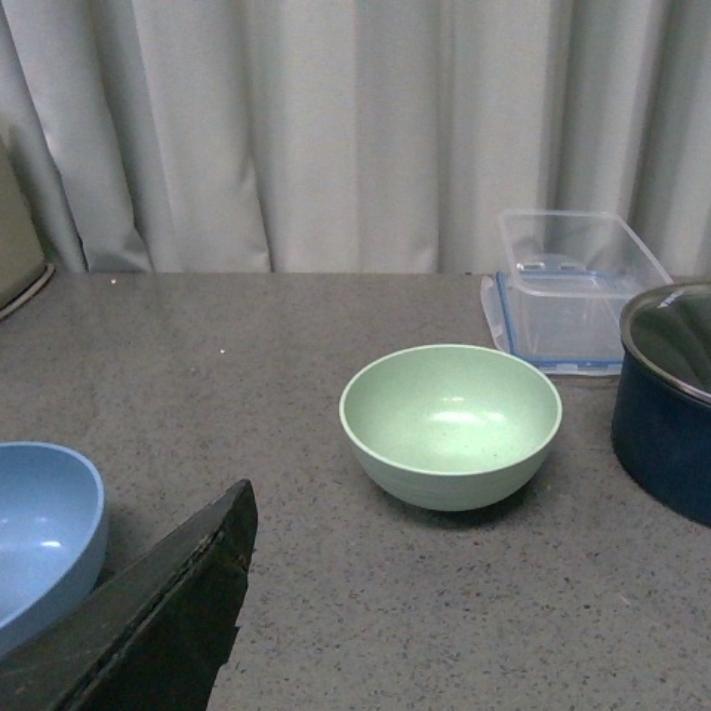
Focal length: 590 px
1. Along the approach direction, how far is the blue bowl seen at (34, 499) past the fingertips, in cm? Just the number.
17.7
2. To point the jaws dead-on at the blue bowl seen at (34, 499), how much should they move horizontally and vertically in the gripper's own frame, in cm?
left 24.3 and down 16.9
